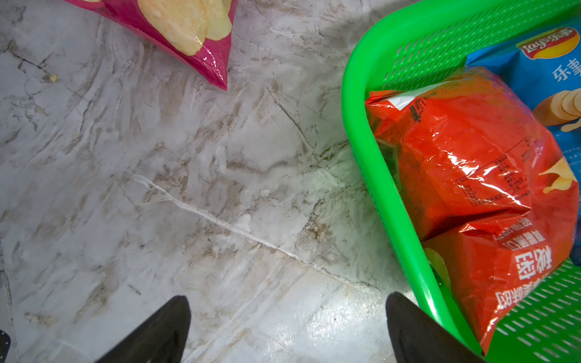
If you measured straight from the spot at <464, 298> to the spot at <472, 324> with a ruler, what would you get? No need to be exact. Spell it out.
Sixteen millimetres.
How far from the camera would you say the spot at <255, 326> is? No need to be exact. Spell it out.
Two hundred twelve millimetres.
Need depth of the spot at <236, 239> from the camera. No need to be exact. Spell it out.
Two hundred twenty-one millimetres.
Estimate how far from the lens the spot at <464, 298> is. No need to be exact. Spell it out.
One hundred forty-six millimetres.
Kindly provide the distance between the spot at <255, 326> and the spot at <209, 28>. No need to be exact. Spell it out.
Two hundred seventy-nine millimetres.
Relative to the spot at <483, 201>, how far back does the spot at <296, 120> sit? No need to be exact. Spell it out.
Ninety-five millimetres.
